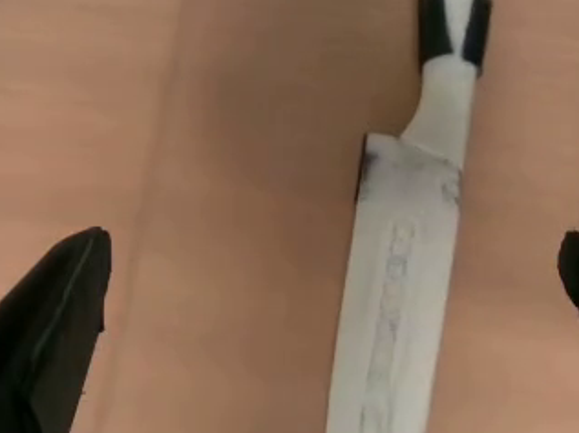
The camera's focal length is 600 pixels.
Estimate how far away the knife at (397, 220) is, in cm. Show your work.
Real size ≈ 5.0 cm
Endpoints: (356, 214), (457, 229)
Size in the image = √((457 - 356)² + (229 - 214)²) = 102 px
Depth = focal length × real size / size in the image = 600 × 5.0 / 102 = 29.4 cm
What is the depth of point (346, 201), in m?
0.301
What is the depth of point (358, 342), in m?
0.279
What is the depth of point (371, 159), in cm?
29.6
